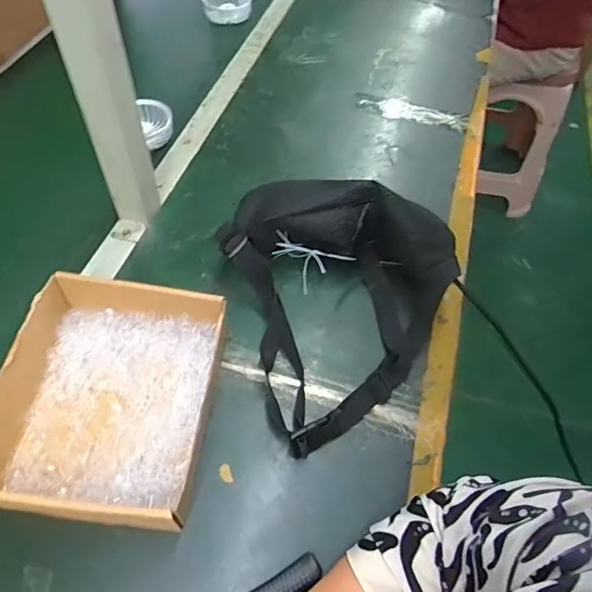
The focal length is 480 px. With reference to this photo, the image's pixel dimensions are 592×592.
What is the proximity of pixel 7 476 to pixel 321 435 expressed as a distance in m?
0.277

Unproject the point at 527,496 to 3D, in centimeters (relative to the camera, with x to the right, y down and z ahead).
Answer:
(15.2, 13.2, 31.4)

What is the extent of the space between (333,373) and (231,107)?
46.9 centimetres

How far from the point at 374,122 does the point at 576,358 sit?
34.67 inches

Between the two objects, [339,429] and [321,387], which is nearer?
[339,429]

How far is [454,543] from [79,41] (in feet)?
1.679

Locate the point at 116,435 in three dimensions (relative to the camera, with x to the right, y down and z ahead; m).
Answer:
(-0.168, 0.131, 0.446)

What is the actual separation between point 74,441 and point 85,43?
14.15 inches

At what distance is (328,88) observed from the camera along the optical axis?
808 mm

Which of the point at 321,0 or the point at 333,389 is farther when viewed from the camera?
the point at 321,0

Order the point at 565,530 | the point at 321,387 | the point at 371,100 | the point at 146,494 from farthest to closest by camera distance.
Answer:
the point at 371,100
the point at 321,387
the point at 146,494
the point at 565,530

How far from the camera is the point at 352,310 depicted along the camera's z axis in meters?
0.566

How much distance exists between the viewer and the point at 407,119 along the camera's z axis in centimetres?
77.8

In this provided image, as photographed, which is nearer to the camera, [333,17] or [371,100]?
[371,100]

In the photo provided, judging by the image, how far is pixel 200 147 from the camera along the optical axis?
2.298 ft

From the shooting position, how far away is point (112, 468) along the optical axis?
1.389 feet

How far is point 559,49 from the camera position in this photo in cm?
117.4

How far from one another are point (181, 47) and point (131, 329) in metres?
0.692

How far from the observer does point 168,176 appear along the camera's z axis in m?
0.663

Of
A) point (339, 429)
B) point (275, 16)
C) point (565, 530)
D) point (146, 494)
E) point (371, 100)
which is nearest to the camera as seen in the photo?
point (565, 530)

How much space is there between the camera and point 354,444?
0.473 m

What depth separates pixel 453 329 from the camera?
0.545 metres

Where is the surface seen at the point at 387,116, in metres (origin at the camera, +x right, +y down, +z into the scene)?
(0.144, -0.282, 0.774)
